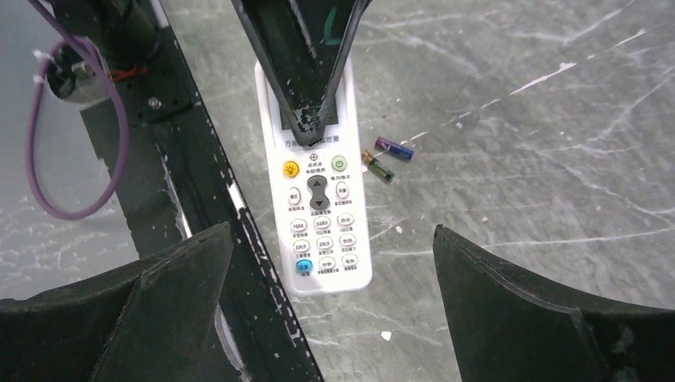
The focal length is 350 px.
do i go right to grab the blue-purple battery at pixel (401,151)?
Answer: yes
Please estimate the fingertips' distance from the white remote control at pixel (315,173).
Answer: 4.1 cm
Would the blue-purple battery at pixel (401,151) remain out ahead of the end effector after it moves 40 cm forward?
Answer: no
